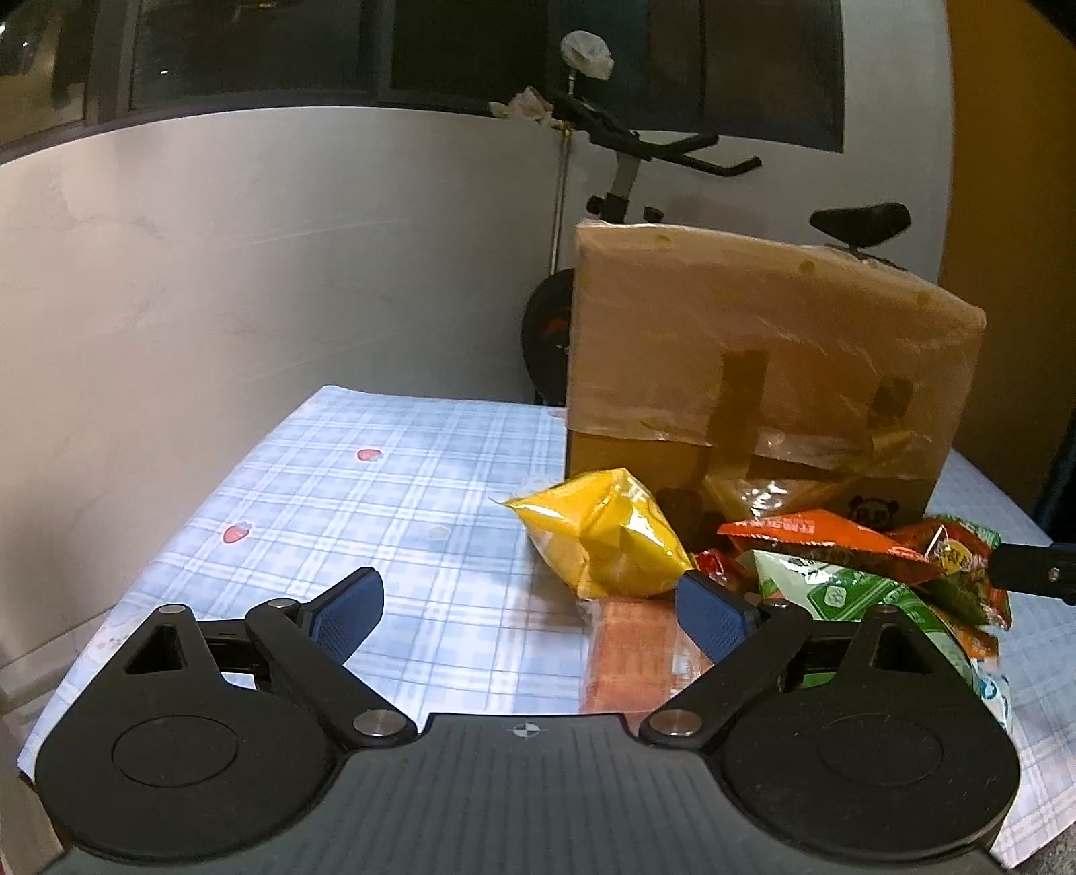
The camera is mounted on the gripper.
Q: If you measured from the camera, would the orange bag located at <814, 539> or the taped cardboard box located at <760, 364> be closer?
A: the orange bag
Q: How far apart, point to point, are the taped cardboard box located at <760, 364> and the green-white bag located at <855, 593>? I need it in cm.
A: roughly 15.2 centimeters
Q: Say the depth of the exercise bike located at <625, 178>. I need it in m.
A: roughly 1.153 meters
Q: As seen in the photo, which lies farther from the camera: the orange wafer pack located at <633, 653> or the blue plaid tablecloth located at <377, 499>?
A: the blue plaid tablecloth
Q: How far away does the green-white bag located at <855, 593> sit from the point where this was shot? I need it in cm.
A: roughly 19.6 centimeters
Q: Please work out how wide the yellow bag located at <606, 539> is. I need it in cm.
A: roughly 7.1 centimeters
